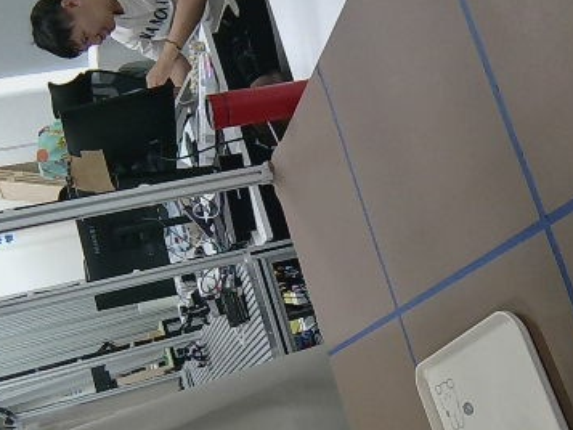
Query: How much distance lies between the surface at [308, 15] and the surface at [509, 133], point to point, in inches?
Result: 31.1 inches.
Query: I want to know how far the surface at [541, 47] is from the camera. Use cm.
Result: 64.0 centimeters.
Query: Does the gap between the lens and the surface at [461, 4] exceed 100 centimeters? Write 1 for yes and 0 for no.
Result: 0
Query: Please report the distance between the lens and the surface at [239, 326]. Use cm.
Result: 231.1 centimeters.
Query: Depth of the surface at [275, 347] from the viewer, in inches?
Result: 80.7 inches.
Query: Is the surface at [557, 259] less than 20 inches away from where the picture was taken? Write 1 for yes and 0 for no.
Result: 0
